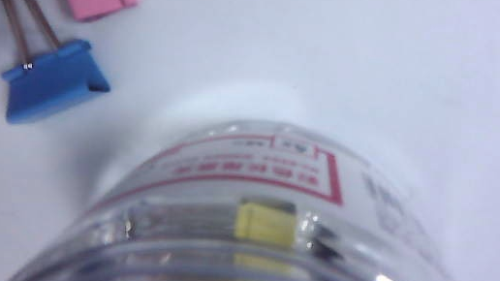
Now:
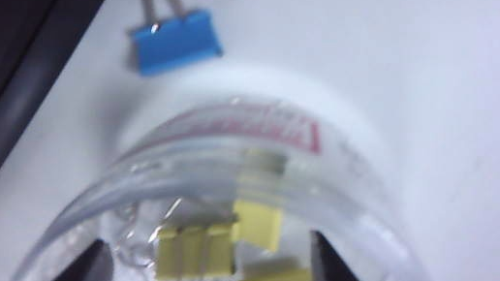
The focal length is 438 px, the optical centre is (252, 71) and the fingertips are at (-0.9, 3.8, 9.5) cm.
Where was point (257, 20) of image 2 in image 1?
[144, 47]
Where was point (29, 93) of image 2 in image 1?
out of view
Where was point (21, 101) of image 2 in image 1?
out of view
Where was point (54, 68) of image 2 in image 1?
out of view
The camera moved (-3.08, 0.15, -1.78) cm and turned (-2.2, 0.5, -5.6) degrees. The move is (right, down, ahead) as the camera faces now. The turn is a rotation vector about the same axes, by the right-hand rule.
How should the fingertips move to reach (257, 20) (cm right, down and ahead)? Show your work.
Same point in image 1: (144, 47)
Lens distortion: small
Corrected for the turn = (144, 47) rotated by (2.2, -0.5, 5.6) degrees = (143, 19)
Parallax in x = 143 − 257 = -114 px
Pixels from centre = 143 − 252 = -109 px
Depth = (focal length × move right − pixels from centre × move ahead) ÷ parallax = (438 × (-3.08) − (-109) × (-1.78)) ÷ (-114) = (-1349.04 − 194.02) ÷ (-114) = -1543.06 ÷ (-114) = 13.5 cm
Right of the camera = (x − centre x) × depth ÷ focal length = (257 − 252) × 13.5 ÷ 438 = 0.2 cm
Down from the camera = (y − centre y) × depth ÷ focal length = (20 − 71) × 13.5 ÷ 438 = -1.6 cm
From the fingertips = (right, down, depth) − fingertips = (0.2, -1.6, 13.5) − (-0.9, 3.8, 9.5) = (1.1, -5.4, 4.0) cm
Would closing now pinch that exact spot? no
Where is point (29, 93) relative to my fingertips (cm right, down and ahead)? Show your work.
Same point in image 1: out of view, so can't triangulate
Estimated depth ≈ 13.3 cm
Right of the camera = (x − centre x) × depth ÷ focal length = (29 − 252) × 13.3 ÷ 438 = -6.8 cm
Down from the camera = (y − centre y) × depth ÷ focal length = (93 − 71) × 13.3 ÷ 438 = 0.7 cm
From the fingertips = (right, down, depth) − fingertips = (-6.8, 0.7, 13.3) − (-0.9, 3.8, 9.5) = (-5.9, -3.1, 3.8) cm
Would closing now pinch that exact spot? no
